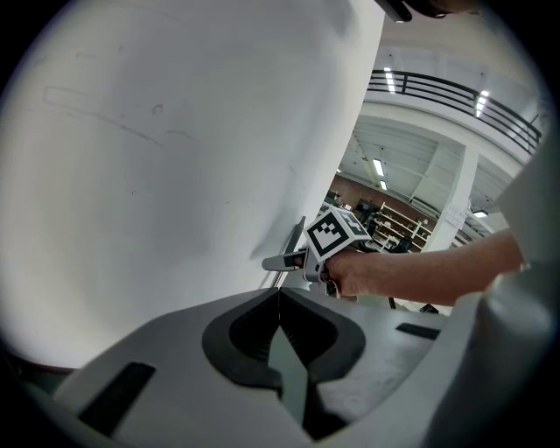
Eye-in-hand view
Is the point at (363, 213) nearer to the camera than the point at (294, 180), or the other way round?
the point at (294, 180)

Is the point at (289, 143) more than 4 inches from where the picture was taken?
yes

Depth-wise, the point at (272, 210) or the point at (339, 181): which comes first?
the point at (272, 210)

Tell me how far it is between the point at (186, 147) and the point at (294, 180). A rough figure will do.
approx. 8 inches

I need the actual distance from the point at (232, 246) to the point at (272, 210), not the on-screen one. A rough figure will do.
approx. 4 inches

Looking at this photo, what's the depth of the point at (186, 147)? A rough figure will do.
approx. 5 inches

